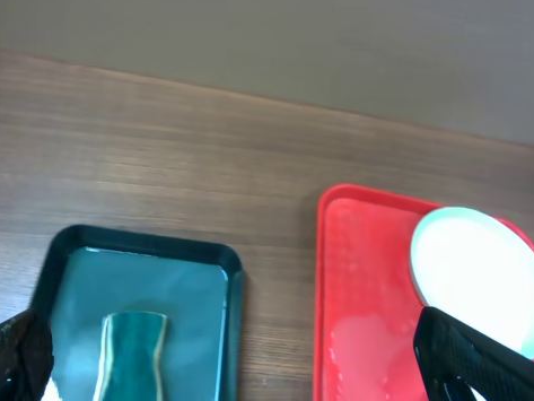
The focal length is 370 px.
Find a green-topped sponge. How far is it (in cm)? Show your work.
Pixel: (133, 329)
Edge pixels: (101, 355), (158, 358)
Size in the image = √((158 - 101)² + (358 - 355)²) = 57 px
Actual size ≈ 5.0 cm
Distance = focal length · actual size / size in the image = 370 · 5.0 / 57 = 32.5 cm
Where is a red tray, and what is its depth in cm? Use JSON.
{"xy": [369, 305], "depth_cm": 40.7}
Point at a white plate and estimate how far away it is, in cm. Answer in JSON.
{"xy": [479, 275], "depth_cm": 44.9}
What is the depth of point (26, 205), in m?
0.399
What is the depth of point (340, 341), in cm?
38.1
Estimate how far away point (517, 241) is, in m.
0.465
